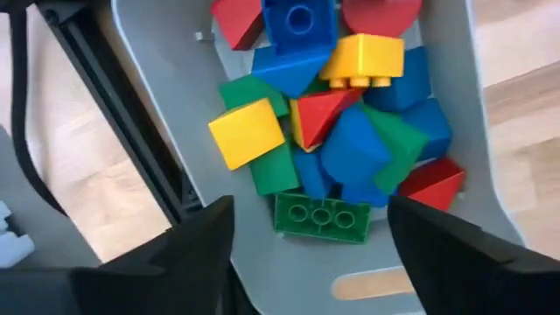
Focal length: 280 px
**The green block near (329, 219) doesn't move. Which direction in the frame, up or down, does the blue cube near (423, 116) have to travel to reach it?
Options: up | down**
down

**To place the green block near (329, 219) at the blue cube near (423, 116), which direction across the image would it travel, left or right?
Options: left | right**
right

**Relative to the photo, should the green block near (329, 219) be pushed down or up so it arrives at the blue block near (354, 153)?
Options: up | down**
up

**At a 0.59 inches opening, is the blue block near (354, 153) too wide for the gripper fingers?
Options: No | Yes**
Yes

